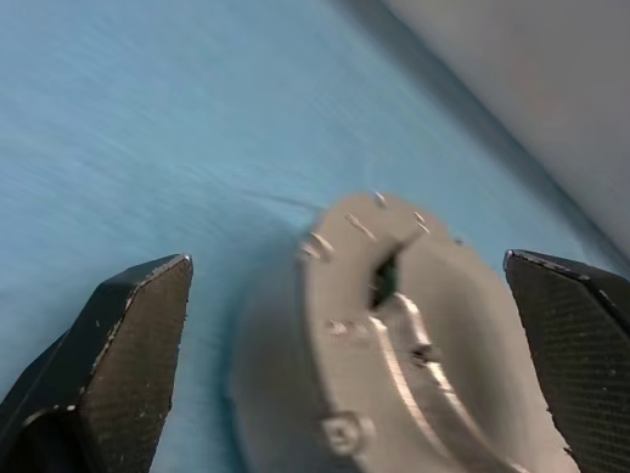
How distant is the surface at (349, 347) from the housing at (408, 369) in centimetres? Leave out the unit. 1.2
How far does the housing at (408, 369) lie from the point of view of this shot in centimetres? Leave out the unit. 9.4
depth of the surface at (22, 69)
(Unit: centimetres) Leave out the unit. 12.3
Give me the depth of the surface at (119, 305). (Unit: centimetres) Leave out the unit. 7.0
